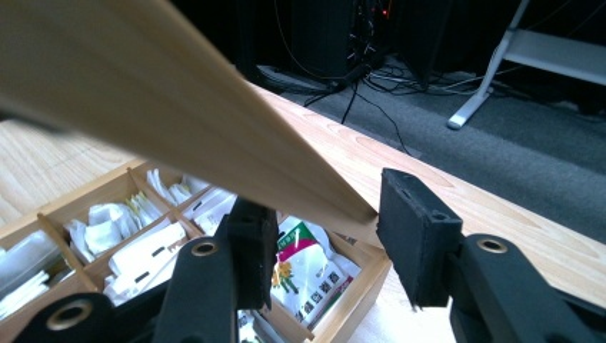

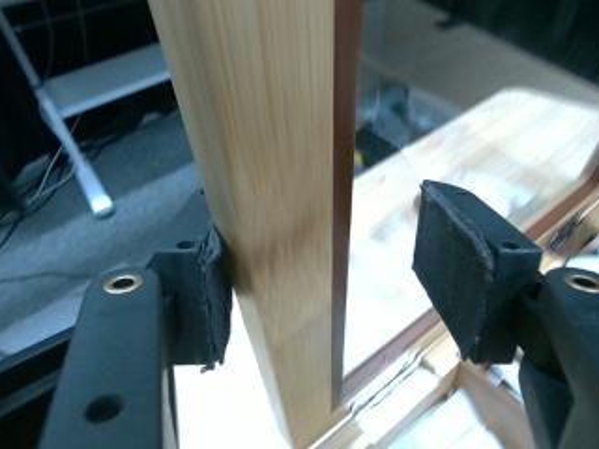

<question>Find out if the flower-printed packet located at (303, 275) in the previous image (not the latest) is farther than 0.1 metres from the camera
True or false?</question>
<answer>true</answer>
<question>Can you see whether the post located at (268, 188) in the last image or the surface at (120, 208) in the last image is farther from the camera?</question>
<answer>surface at (120, 208) in the last image</answer>
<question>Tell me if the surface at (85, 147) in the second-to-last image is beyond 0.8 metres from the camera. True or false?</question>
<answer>false</answer>
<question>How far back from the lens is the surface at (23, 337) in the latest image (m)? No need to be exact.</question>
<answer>1.13</answer>
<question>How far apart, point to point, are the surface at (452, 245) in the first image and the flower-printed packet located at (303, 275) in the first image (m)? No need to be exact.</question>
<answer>0.17</answer>
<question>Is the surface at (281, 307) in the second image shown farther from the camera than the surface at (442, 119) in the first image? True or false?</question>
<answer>false</answer>
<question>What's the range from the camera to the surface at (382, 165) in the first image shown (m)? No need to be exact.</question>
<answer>0.39</answer>
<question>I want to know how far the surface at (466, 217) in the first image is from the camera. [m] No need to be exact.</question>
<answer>0.34</answer>
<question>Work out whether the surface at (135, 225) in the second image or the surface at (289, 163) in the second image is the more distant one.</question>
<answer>surface at (135, 225) in the second image</answer>
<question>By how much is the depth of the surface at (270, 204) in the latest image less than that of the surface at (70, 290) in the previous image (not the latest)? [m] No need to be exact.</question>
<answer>0.12</answer>
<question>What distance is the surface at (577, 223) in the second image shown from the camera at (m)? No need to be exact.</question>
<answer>0.23</answer>
